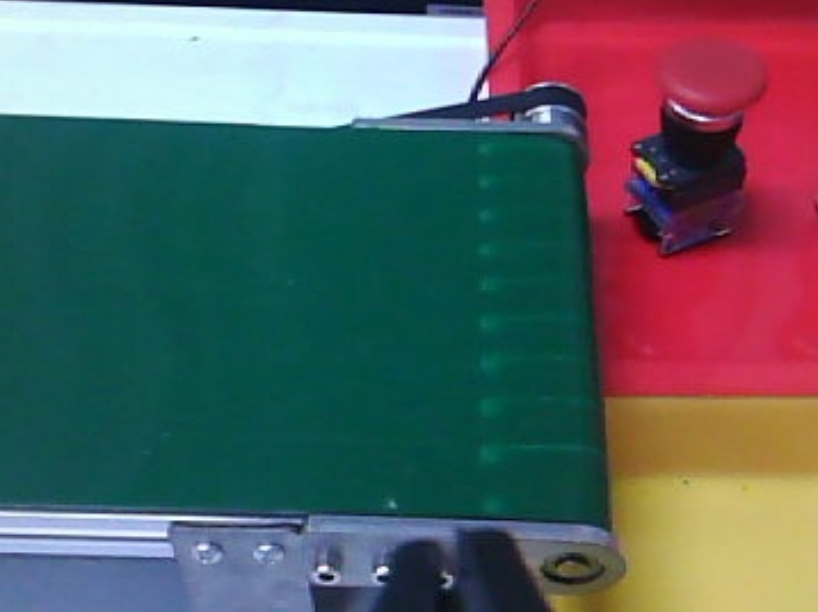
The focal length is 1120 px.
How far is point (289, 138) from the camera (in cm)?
36.9
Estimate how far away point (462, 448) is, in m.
0.293
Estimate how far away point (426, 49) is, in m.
0.518
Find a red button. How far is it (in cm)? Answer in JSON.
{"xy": [714, 76], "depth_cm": 38.1}
